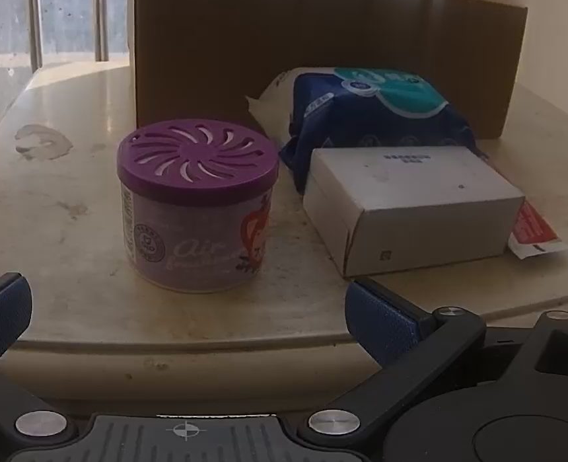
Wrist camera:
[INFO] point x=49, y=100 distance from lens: 35 cm.
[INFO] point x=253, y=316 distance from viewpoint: 19 cm.
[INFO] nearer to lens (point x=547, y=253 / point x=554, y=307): Point x=554, y=307.
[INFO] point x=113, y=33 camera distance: 76 cm.
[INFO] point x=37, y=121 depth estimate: 32 cm.
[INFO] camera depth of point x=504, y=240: 24 cm.
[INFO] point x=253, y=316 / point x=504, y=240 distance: 13 cm.
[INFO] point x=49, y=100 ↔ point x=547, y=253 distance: 37 cm.
